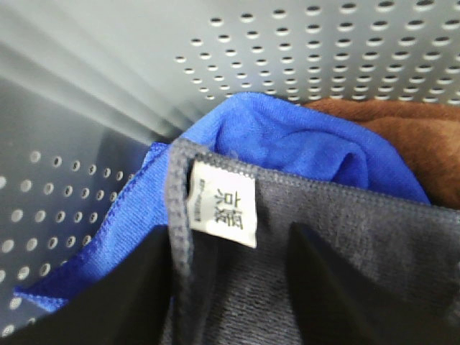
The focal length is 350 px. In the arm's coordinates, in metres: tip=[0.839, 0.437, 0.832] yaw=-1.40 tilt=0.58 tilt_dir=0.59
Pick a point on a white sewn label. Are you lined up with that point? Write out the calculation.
White sewn label: at (221, 203)
Where the gripper would land: (238, 246)
Gap right in the image ≈ -0.003 m
Gap up in the image ≈ 0.016 m
Image right, in the arm's axes = (cos(yaw), sin(yaw)) = (cos(-1.40), sin(-1.40)) = (0.170, -0.985)
Image up, in the arm's axes = (-sin(yaw), cos(yaw)) = (0.985, 0.170)
Move = gap right · image right + gap up · image up = -0.003 · (0.170, -0.985) + 0.016 · (0.985, 0.170) = (0.015, 0.006) m
Goal = tip + move = (0.839, 0.437) + (0.015, 0.006) = (0.854, 0.443) m
Distance to move = √(0.015² + 0.006²) = 0.016 m
Lined up (within 0.02 m)? 0.016 < 0.02, so yes
